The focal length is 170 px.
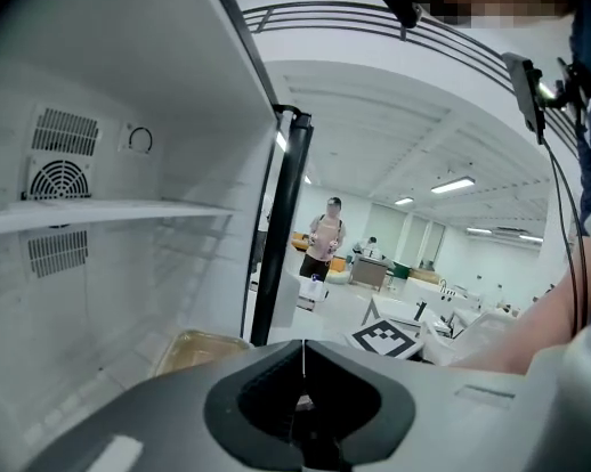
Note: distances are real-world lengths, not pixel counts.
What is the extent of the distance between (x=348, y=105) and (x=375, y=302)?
2.393m

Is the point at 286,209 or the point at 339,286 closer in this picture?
the point at 286,209

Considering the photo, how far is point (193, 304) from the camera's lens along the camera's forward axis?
0.936 ft

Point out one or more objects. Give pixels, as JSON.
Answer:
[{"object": "shelf", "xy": [84, 213]}, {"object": "distant person", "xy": [329, 236]}, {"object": "container", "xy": [194, 351]}]

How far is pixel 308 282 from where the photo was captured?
138.5 centimetres

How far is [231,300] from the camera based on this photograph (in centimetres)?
27.7

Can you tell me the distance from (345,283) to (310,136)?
12.884 feet

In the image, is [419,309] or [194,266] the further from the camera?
[419,309]

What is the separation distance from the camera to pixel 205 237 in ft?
0.880

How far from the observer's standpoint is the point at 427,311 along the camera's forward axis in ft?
4.647

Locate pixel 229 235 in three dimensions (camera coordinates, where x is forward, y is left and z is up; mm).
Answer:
(264, 103, 2)

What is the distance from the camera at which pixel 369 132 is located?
239.5 centimetres

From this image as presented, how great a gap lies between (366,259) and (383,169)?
2098 millimetres

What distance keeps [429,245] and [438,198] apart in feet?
4.194

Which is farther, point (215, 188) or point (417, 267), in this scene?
point (417, 267)

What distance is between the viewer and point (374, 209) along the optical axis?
174.20 inches

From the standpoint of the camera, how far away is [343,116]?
87.07 inches

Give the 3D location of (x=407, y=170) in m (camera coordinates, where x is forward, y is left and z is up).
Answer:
(3.051, -2.254, 1.382)
